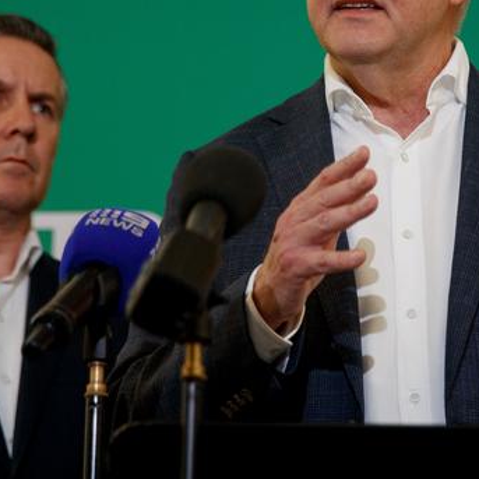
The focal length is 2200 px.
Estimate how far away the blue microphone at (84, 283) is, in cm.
172.3
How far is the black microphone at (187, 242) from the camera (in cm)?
152.0
